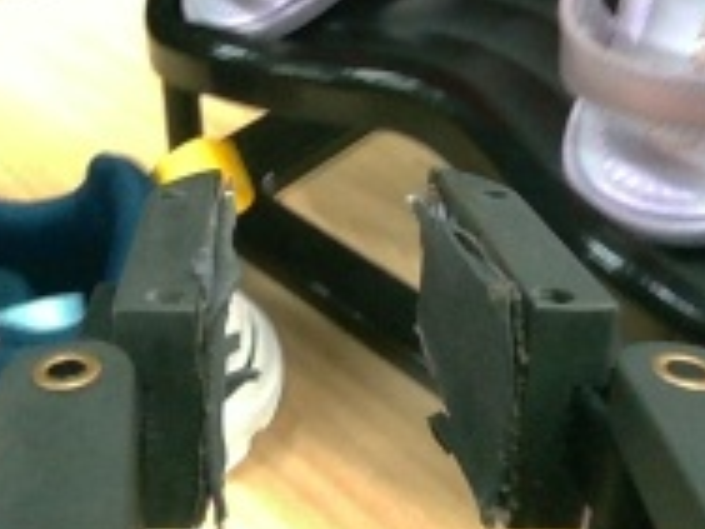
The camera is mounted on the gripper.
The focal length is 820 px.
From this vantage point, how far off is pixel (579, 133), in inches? 8.6 inches
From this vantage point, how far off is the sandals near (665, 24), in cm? 22.7 centimeters
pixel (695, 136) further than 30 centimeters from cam no
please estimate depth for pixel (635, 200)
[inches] 8.2 inches
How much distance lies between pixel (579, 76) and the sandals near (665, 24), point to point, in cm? 5.5 centimeters
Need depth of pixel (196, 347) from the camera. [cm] 7.4 centimeters
